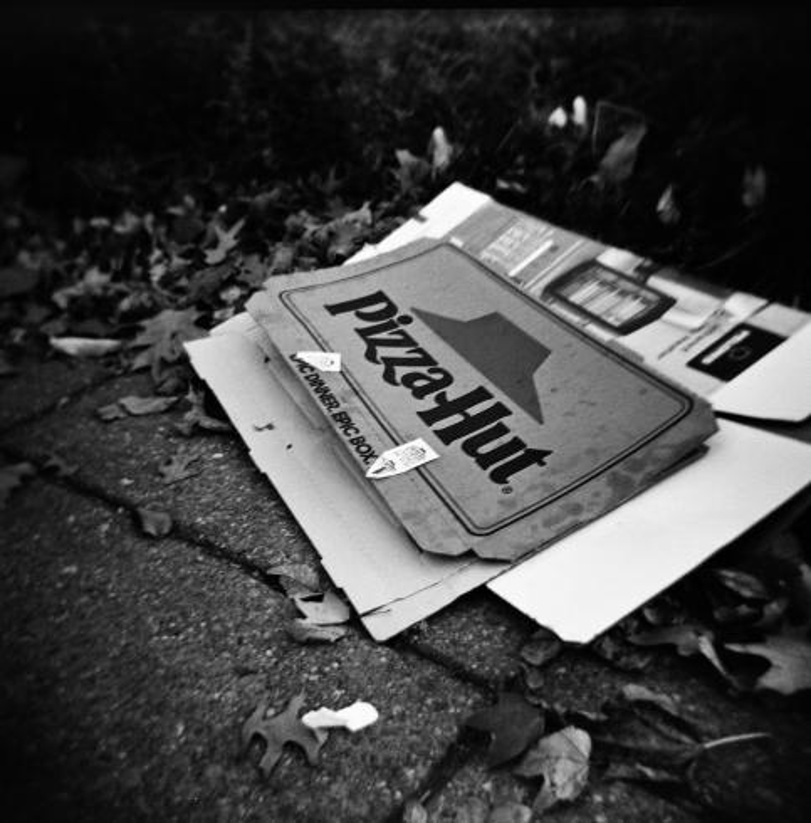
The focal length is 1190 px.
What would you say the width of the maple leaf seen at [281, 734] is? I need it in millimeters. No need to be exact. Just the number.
60

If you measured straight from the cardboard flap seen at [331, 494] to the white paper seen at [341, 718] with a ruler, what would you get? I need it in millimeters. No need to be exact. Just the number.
216

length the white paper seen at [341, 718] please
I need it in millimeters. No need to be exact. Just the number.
55

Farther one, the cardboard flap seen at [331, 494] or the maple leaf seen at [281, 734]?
cardboard flap

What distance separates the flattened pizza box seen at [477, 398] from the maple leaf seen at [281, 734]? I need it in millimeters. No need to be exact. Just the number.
343

